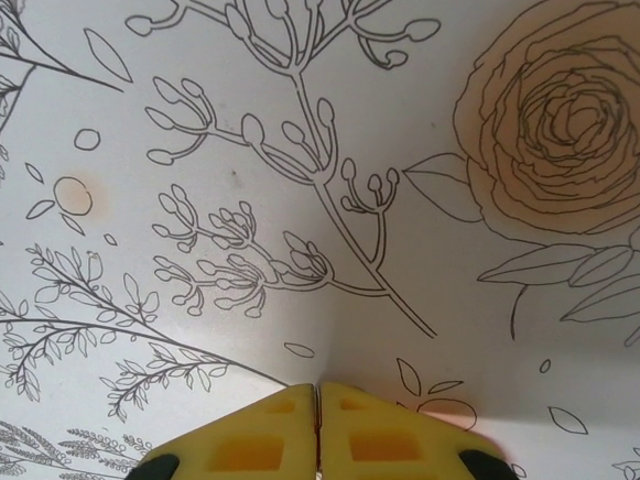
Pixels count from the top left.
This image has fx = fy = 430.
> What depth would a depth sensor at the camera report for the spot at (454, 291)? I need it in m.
roughly 0.083 m
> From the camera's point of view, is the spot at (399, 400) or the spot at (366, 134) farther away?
the spot at (399, 400)
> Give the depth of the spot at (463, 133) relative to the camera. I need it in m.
roughly 0.071 m
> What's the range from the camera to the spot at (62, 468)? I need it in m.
roughly 0.131 m
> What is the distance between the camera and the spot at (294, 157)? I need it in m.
roughly 0.078 m
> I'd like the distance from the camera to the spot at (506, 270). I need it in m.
roughly 0.079 m
